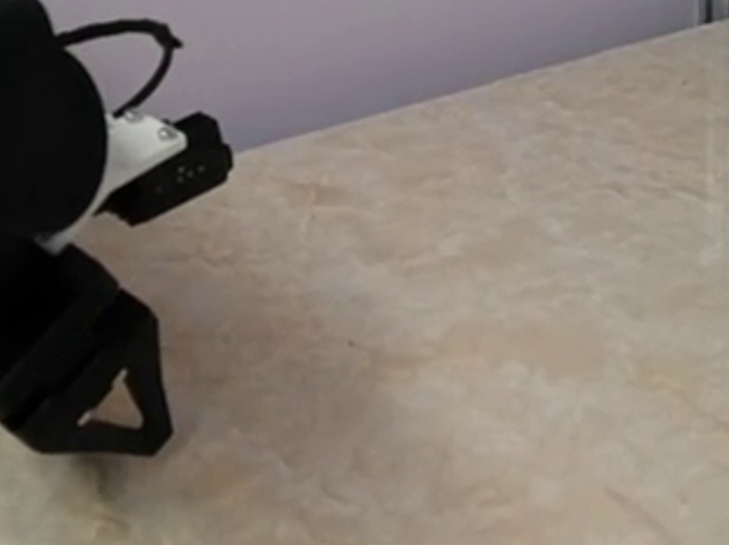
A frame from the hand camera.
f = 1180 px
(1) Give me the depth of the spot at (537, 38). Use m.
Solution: 0.910
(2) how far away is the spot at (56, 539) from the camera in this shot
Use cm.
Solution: 46.2
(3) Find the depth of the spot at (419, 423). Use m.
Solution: 0.506
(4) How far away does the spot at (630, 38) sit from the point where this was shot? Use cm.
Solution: 94.9
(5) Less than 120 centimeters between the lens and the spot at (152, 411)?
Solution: Yes.
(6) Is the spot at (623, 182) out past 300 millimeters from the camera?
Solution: Yes.
